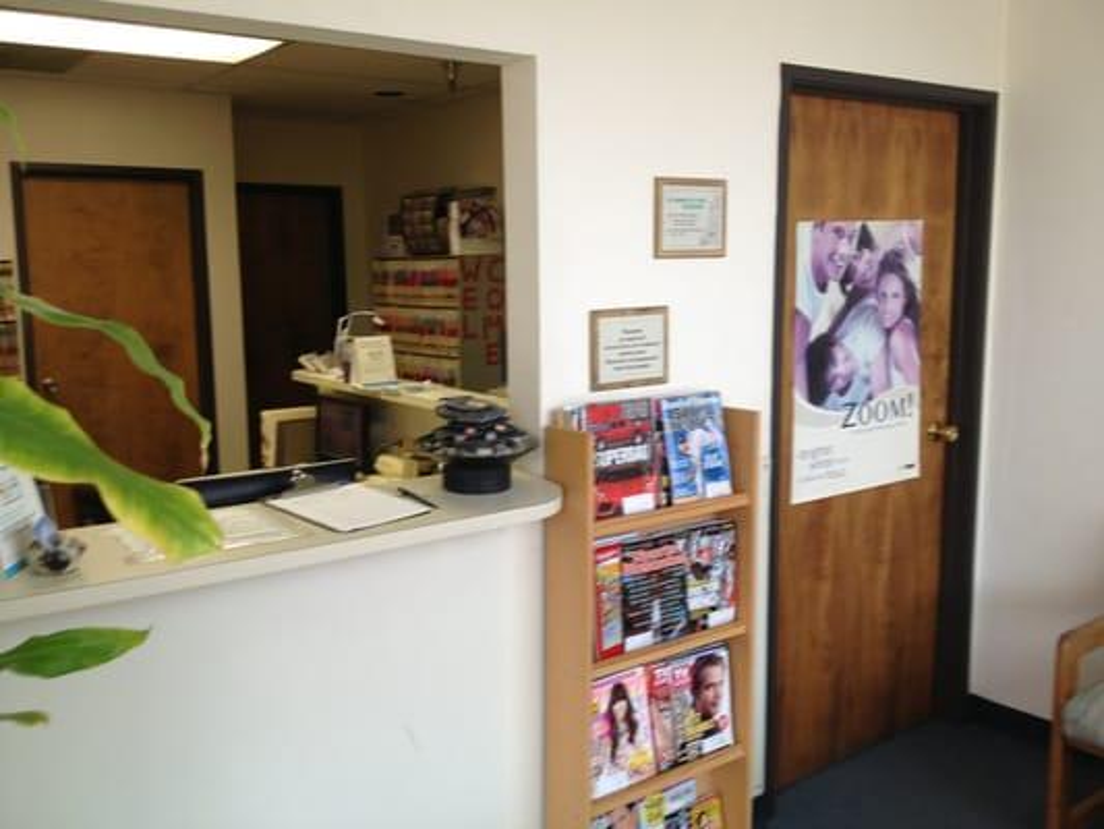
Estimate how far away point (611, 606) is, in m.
2.227
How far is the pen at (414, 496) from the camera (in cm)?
206.6
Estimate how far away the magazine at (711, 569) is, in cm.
239.8
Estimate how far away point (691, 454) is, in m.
2.354
